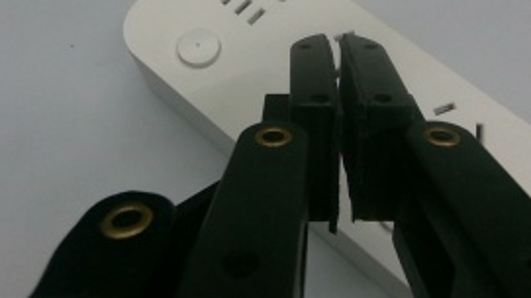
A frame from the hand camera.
<question>Quick check: width of the round button?</question>
<answer>0.6 in</answer>
<question>what depth is the power strip at</question>
<answer>5.9 in</answer>
<question>The round button at 198,46 is how far from the power strip at 216,24?</question>
<answer>0.4 in</answer>
